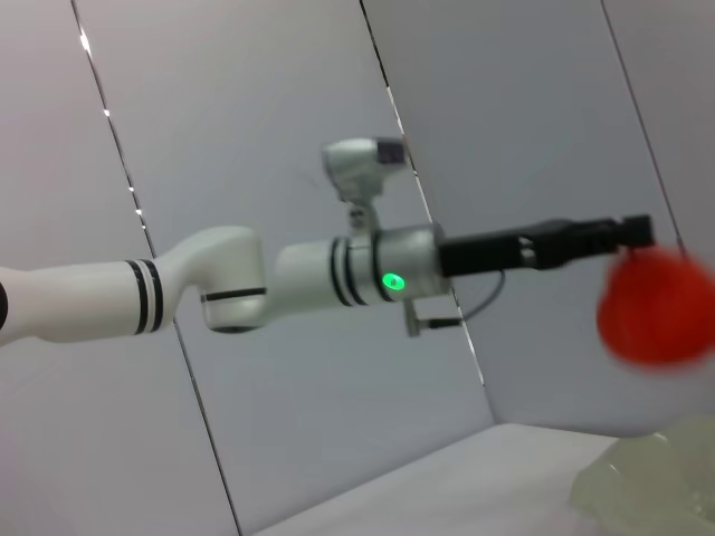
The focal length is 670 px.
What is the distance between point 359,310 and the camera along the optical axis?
0.98 metres

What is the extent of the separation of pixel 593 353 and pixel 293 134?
505 mm

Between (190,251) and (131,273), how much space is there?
54 millimetres

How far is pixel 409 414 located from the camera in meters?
0.99

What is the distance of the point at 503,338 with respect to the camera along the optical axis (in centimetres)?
97.4

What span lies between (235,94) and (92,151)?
0.679 ft

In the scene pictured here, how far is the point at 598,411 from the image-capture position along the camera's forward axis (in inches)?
33.07

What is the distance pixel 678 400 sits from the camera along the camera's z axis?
731mm

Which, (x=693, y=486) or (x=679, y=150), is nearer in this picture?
(x=693, y=486)

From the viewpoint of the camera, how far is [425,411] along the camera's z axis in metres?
1.00

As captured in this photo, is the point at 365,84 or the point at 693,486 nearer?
the point at 693,486

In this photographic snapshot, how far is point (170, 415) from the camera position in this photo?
0.87 m

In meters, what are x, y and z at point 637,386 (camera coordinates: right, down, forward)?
(0.310, 0.134, 0.777)

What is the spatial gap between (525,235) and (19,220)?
628 millimetres

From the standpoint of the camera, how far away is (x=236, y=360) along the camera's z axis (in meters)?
0.91

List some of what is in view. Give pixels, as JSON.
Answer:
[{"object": "orange", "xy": [654, 305]}]

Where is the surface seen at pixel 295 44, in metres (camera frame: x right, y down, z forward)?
(-0.102, -0.330, 0.994)

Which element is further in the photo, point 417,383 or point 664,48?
point 417,383
